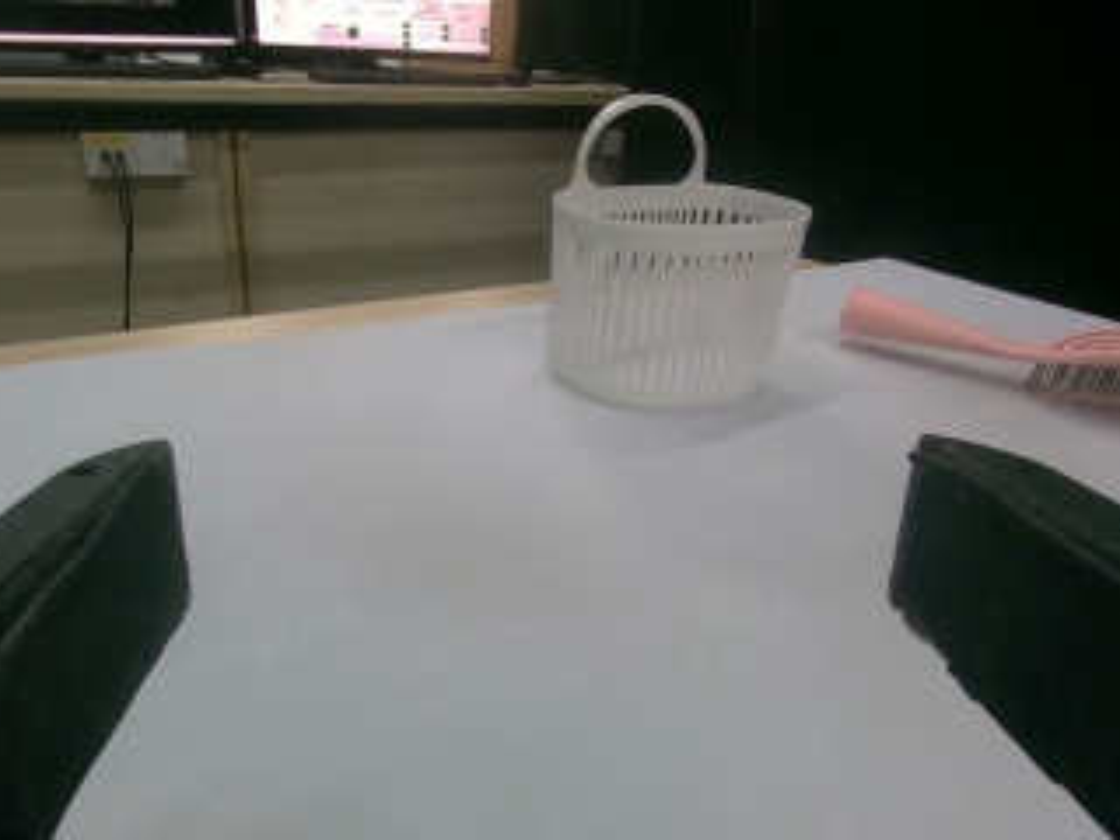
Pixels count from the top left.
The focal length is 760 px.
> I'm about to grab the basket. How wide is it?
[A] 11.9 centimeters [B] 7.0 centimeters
A
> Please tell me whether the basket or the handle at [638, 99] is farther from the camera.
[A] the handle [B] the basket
A
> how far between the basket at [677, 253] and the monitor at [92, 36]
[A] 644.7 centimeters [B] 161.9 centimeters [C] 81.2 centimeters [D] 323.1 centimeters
B
